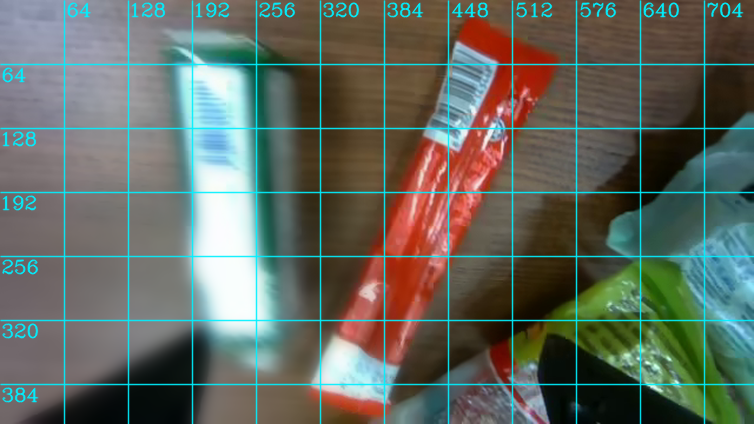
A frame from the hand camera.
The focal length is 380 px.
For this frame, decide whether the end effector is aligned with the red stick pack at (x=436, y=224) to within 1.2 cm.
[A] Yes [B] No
B
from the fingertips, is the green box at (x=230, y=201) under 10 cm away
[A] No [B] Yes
B
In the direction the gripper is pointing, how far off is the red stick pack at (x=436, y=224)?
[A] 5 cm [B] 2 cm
A
